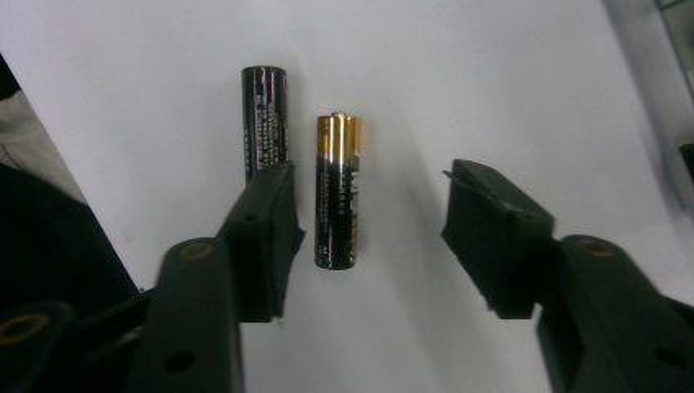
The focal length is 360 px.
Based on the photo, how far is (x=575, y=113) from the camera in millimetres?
118

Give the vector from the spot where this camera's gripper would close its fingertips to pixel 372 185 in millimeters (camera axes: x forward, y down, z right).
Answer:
(11, -10, 0)

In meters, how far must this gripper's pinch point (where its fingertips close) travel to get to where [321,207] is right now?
0.017

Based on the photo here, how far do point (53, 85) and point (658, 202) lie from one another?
0.212 metres

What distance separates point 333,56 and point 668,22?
4.17 inches

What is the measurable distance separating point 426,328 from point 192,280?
0.092 metres

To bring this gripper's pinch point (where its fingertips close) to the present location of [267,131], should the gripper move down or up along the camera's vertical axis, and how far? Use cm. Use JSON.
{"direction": "up", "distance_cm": 2.6}

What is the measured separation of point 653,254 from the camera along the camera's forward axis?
123mm

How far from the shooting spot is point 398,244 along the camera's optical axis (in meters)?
0.125

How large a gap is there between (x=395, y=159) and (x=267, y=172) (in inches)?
1.80

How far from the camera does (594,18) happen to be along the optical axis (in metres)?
0.114

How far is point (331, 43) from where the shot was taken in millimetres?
117

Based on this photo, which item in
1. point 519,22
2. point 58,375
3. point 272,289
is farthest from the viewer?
point 519,22

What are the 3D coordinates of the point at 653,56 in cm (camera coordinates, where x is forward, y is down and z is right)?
(11.5, -4.5, 10.0)

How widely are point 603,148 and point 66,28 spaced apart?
185 millimetres

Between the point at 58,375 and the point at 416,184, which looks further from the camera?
the point at 416,184

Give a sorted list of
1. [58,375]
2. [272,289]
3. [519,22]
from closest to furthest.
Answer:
[58,375], [272,289], [519,22]

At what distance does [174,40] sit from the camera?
11.8cm

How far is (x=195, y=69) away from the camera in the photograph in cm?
11.9

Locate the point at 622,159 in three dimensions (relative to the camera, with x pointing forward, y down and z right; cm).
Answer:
(11.9, -1.2, 9.4)

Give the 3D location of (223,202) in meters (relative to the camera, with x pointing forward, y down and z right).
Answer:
(0.125, 0.002, -0.043)

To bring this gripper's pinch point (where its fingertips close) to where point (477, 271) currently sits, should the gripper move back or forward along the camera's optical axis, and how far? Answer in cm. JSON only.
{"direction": "back", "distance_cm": 3.0}

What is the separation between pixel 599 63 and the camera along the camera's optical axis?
0.115 m

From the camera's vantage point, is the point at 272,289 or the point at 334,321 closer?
the point at 272,289

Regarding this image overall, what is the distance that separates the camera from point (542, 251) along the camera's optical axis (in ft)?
0.233

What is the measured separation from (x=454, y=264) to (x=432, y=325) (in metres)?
0.024
